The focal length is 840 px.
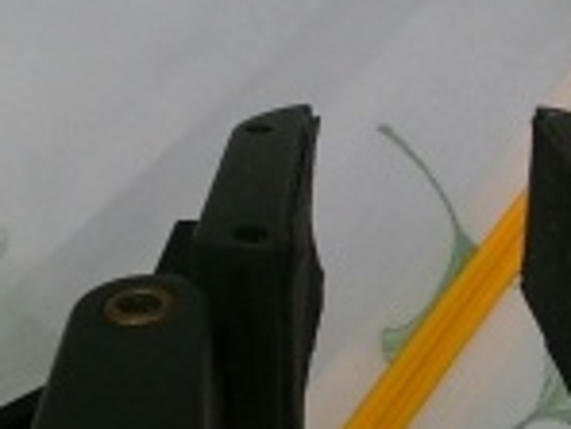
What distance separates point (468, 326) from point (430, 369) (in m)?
0.013

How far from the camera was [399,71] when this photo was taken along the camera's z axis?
206mm

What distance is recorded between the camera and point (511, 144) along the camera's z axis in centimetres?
20.1

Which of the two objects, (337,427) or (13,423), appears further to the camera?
(337,427)

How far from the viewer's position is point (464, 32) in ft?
0.702

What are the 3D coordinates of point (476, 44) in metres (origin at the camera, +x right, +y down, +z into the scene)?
(0.050, -0.044, 0.213)

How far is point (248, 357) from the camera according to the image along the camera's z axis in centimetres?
7.9

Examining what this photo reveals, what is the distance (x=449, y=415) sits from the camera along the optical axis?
17.3cm

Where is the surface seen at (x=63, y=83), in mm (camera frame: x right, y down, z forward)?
(-50, -30, 195)

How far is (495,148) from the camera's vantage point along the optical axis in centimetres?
20.1

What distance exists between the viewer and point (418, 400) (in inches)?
6.82

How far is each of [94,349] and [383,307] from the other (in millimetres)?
120

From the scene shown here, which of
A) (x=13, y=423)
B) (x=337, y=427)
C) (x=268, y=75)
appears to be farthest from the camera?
(x=268, y=75)

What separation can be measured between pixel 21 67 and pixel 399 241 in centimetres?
9.4

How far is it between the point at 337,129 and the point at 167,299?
0.131m

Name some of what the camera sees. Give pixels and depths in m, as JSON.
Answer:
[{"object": "zipper", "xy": [476, 295], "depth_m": 0.184}]

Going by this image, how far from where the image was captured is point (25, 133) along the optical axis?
0.189 meters

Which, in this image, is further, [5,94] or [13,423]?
[5,94]
